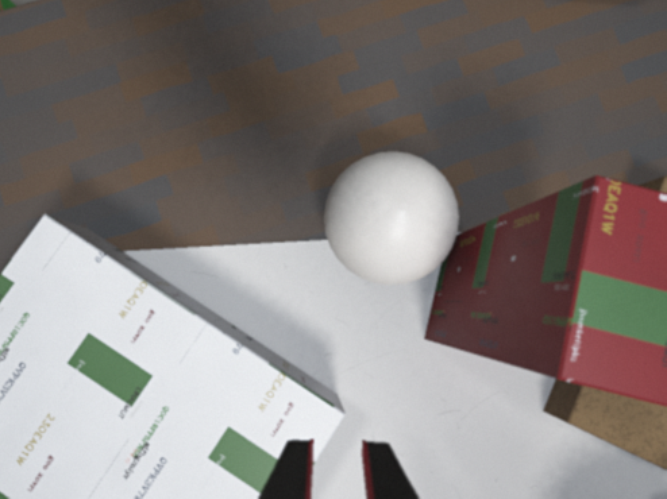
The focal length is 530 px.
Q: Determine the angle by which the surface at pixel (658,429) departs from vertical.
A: About 90°.
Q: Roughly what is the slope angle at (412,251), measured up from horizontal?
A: About 37°.
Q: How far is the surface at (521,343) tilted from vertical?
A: About 0°.
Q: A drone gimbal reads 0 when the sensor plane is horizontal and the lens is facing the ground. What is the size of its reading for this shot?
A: About 7°.
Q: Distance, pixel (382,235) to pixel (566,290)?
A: About 98 mm.
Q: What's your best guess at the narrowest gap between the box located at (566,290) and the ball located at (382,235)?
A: About 5 mm.
